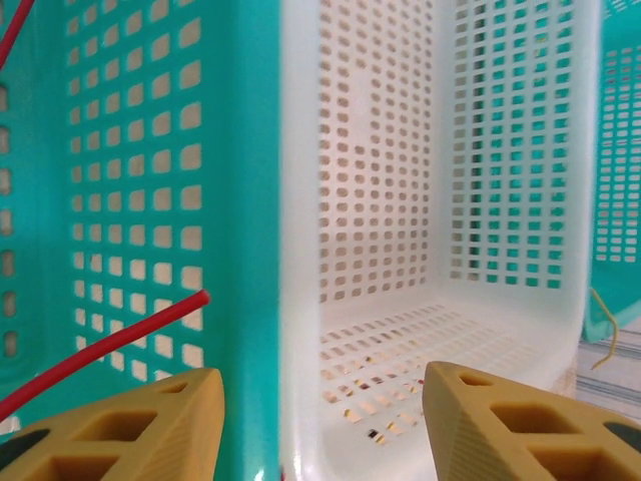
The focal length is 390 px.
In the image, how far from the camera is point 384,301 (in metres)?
0.28

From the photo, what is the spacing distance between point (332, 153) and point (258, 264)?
0.526 feet

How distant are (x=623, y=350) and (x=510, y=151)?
0.56 metres

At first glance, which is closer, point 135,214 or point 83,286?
point 135,214

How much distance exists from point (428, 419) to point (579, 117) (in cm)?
26.7

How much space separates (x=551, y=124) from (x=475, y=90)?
6.2 cm

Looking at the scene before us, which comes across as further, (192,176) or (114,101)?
(114,101)

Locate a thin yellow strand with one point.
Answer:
[616, 329]

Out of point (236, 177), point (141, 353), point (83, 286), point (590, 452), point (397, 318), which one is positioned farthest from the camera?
point (397, 318)

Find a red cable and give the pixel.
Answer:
(110, 347)

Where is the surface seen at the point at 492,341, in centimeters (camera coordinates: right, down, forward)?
(11.7, 6.9, 25.8)

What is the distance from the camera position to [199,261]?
0.10 m

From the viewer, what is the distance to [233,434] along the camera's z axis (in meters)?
0.10

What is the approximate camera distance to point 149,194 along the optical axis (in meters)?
0.11

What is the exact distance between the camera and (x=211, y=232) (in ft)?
0.32

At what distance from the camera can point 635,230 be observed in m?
0.45

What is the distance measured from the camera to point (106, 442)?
6.0cm

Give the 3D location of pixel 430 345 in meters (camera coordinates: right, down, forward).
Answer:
(0.071, 0.067, 0.242)

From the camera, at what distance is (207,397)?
0.271ft
